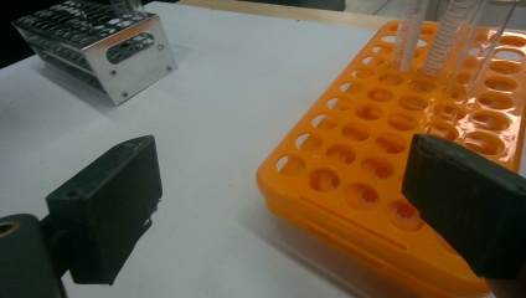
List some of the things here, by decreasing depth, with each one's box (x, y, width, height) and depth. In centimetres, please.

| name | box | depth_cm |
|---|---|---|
| metal test tube rack | [12, 0, 165, 106] | 31.2 |
| clear test tube | [391, 0, 38, 71] | 19.1 |
| clear test tube | [421, 0, 67, 77] | 17.3 |
| orange test tube rack | [257, 21, 269, 276] | 15.6 |

